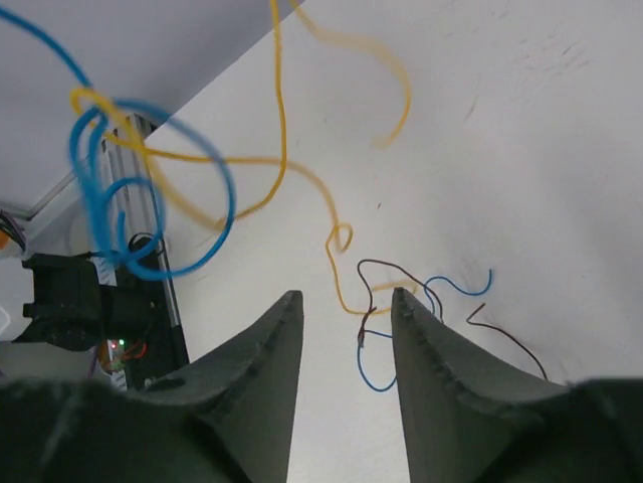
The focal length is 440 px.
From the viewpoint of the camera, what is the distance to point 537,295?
316 millimetres

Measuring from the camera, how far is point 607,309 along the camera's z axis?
290mm

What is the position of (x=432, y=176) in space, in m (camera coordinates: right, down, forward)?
(0.100, -0.058, 0.385)

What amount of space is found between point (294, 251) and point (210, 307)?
125 mm

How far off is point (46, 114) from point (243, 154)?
0.308 m

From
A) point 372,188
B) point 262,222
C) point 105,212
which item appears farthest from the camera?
point 105,212

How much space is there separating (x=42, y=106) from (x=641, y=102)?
2.252ft

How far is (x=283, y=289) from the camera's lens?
0.445 metres

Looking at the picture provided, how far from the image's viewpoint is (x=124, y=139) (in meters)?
0.669

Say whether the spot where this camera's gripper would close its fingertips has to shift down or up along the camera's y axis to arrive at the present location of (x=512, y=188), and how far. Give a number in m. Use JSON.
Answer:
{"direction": "up", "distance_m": 0.062}

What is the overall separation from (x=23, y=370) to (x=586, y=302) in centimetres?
74.3

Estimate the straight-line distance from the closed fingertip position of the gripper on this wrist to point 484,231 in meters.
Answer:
0.238

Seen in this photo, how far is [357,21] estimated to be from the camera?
0.477 meters

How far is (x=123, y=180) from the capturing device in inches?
25.26

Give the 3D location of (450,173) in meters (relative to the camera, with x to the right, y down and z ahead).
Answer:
(0.114, -0.060, 0.377)

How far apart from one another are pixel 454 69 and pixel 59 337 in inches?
18.19

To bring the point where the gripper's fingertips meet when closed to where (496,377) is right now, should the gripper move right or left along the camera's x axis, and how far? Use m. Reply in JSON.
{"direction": "right", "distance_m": 0.021}

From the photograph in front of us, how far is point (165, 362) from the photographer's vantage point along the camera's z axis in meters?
0.503

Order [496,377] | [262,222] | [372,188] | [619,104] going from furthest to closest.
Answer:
1. [262,222]
2. [372,188]
3. [619,104]
4. [496,377]

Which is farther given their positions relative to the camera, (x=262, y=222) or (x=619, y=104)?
(x=262, y=222)

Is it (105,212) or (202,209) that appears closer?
(202,209)

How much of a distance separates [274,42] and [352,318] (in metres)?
0.358

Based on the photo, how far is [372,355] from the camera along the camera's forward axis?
0.377m

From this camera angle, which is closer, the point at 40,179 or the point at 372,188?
the point at 372,188

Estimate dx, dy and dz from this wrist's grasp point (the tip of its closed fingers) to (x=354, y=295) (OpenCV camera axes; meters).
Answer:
(0.022, 0.031, 0.251)

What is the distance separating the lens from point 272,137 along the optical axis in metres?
0.503

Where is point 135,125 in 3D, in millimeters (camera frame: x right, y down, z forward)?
(-275, -172, 662)
